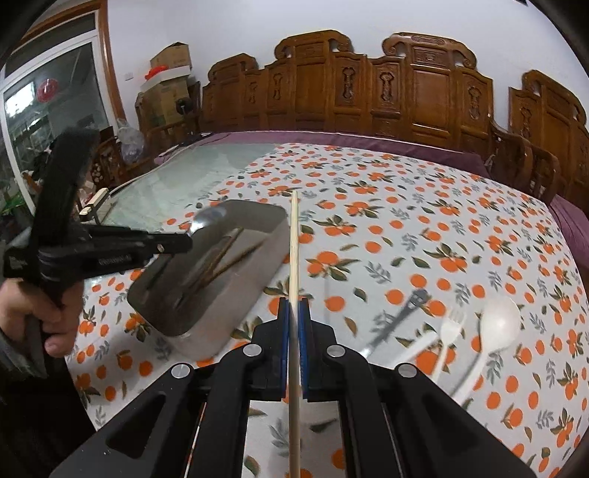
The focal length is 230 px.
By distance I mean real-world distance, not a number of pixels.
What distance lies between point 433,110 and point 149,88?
7.002ft

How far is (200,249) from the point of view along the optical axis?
0.312 meters

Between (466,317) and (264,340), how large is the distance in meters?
0.231

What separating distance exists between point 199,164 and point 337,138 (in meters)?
0.704

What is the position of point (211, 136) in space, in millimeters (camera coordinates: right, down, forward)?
(-657, -827, 1620)

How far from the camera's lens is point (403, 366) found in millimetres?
64

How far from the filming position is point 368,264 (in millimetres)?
272

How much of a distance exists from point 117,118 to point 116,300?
2196mm

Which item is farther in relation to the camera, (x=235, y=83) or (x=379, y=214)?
(x=235, y=83)

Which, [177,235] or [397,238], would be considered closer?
[177,235]

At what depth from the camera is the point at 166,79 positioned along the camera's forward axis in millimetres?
1332

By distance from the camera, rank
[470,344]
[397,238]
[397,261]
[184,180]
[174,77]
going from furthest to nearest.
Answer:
[174,77]
[184,180]
[397,238]
[397,261]
[470,344]

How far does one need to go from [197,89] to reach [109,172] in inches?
43.89

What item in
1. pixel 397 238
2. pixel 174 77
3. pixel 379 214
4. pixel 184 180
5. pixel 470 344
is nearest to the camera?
pixel 470 344

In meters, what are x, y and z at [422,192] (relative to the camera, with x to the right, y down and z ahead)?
(0.249, -0.094, 0.394)

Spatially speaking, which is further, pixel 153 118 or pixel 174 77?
pixel 153 118

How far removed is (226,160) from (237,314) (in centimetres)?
57.8

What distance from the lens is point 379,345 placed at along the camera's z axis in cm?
19.1

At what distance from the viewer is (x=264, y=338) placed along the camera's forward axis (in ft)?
0.290

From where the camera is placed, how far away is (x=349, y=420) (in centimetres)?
4.6

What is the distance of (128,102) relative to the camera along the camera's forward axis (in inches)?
56.41

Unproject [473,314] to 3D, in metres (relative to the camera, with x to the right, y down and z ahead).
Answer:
(0.202, 0.082, 0.189)

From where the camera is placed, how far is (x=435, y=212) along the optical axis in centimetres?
33.8
